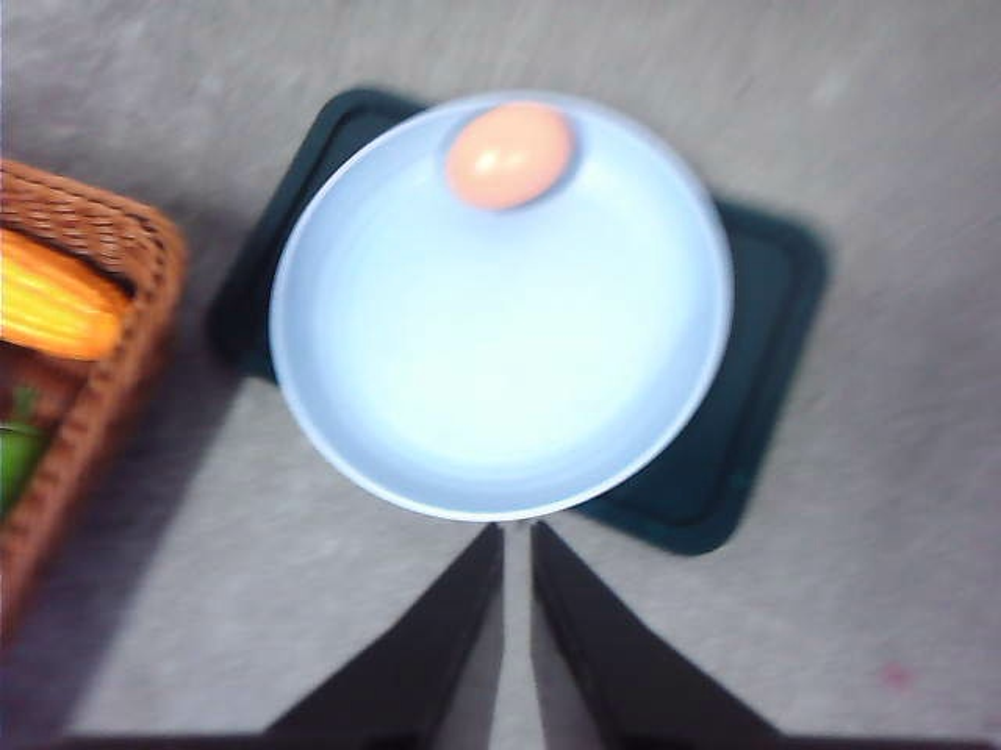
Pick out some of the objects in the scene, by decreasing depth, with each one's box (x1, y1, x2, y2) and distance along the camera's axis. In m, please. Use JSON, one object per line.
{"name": "light blue plate", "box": [271, 92, 732, 520], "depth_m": 0.326}
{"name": "green vegetable", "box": [0, 386, 47, 517], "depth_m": 0.312}
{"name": "yellow corn", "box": [0, 228, 128, 359], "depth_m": 0.310}
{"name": "orange egg", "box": [446, 102, 574, 209], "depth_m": 0.306}
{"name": "black tray", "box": [208, 89, 826, 555], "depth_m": 0.301}
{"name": "brown wicker basket", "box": [0, 159, 186, 642], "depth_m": 0.282}

